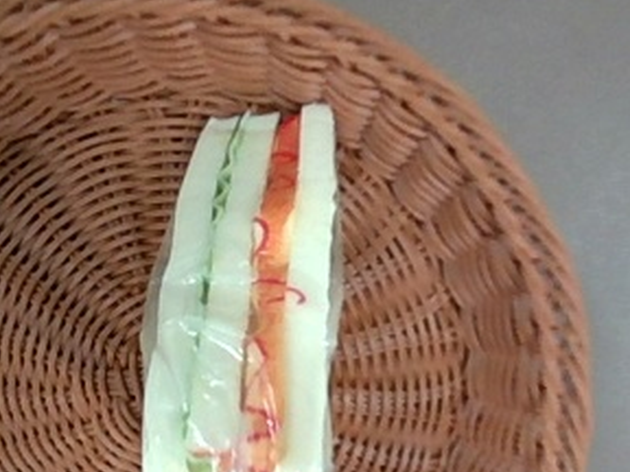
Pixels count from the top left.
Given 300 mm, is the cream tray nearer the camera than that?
I can't answer that: there isn't a cream tray in the photo.
distance camera the point at (20, 335)
A rough figure will do.
Around 330 mm
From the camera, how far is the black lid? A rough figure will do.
I can't answer that: there isn't a black lid in the photo.
What's the depth to the sandwich? A rough figure will do.
Around 238 mm
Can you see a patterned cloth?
No
